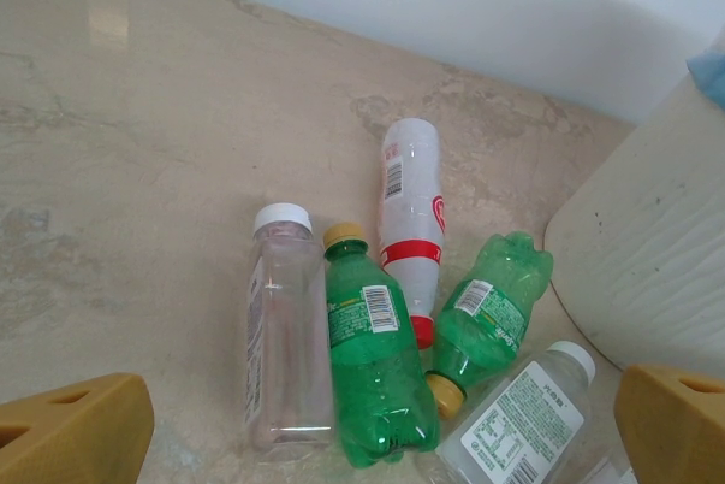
If this photo were printed on thin paper and viewed from the printed side, on which side would the white cap at x=570, y=348 be: right or left?
right
Would a block dropped immediately to the image-right of the yellow cap at x=447, y=395 crowd the space between the yellow cap at x=447, y=395 and the white cap at x=570, y=348?
yes
When packing items in order from the camera's right side to its left side, would the gripper be packed after the yellow cap at x=447, y=395?
yes
